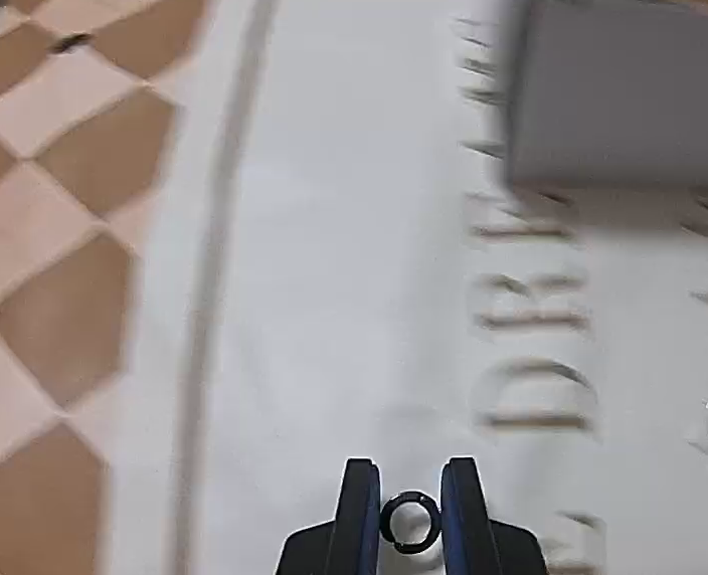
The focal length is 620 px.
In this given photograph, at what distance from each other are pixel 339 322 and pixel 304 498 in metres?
0.046

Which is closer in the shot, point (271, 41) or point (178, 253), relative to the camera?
point (178, 253)

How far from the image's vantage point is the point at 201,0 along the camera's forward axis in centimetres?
22.7

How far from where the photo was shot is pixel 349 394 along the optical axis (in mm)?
151

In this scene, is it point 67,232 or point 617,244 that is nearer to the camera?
point 617,244

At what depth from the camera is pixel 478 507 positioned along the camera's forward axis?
9.9 centimetres

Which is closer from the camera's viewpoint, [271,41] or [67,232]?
[67,232]

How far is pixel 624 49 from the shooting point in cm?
12.0

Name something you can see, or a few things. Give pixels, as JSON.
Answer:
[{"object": "small dark ring", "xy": [408, 523]}]

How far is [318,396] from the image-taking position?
0.151m

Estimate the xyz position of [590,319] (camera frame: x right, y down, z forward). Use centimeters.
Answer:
(6.2, 0.8, 15.3)

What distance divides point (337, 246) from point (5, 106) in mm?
158

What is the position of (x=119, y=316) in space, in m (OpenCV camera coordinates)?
(-0.067, 0.008, 0.167)

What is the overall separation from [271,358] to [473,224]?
0.066m

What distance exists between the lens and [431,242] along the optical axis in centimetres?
16.7

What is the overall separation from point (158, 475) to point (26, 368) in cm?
5.5

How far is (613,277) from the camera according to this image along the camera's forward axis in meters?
0.157

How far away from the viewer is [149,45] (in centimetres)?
21.7
